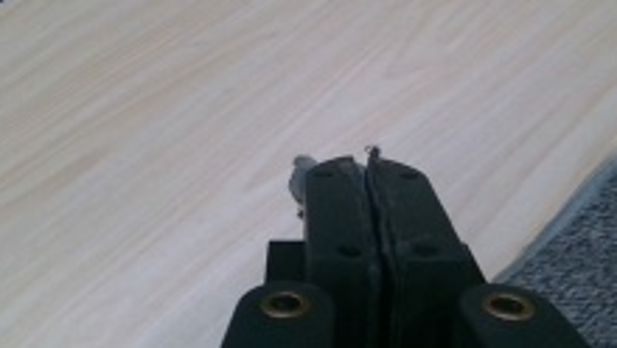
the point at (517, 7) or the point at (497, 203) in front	point at (497, 203)
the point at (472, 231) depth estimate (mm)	212
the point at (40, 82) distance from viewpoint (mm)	273
